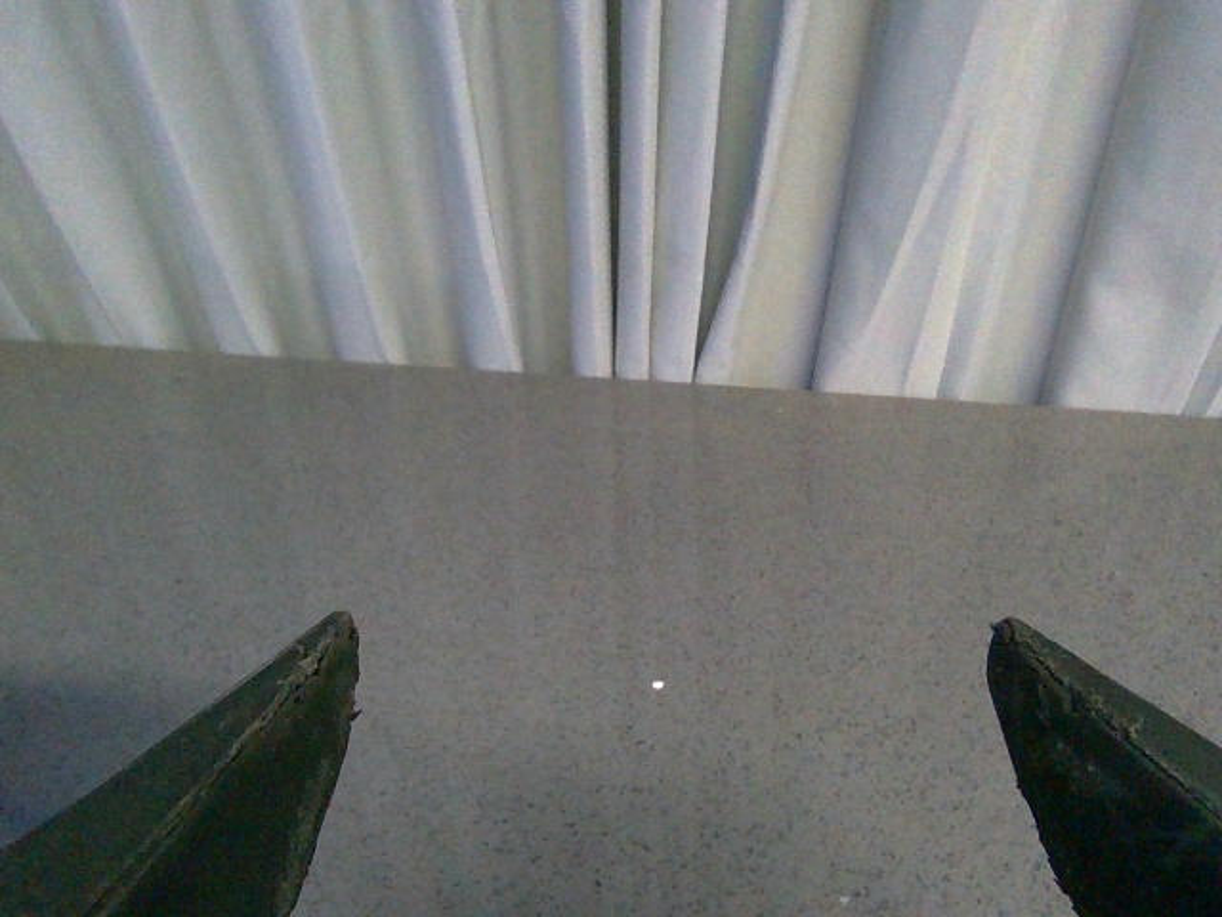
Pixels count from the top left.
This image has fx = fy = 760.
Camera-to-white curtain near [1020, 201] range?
0.550 m
